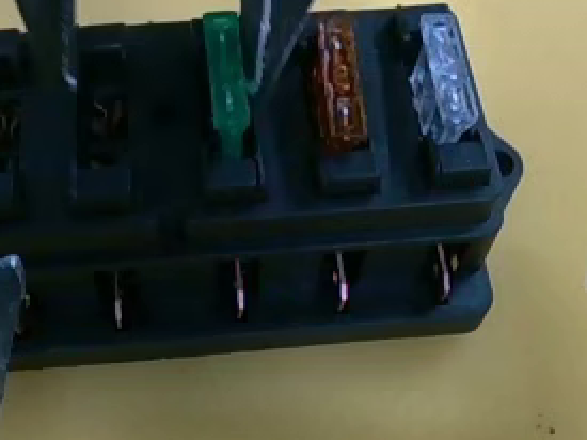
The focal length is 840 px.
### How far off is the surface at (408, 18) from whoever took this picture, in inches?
The surface at (408, 18) sits about 4.8 inches away.

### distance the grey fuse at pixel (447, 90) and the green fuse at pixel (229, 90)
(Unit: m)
~0.029 metres

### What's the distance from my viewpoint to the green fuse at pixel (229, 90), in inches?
Roughly 4.4 inches.

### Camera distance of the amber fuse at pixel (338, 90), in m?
Estimated at 0.113 metres.

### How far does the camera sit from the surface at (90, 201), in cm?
The depth is 10.8 centimetres.

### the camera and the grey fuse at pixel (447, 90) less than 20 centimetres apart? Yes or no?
yes

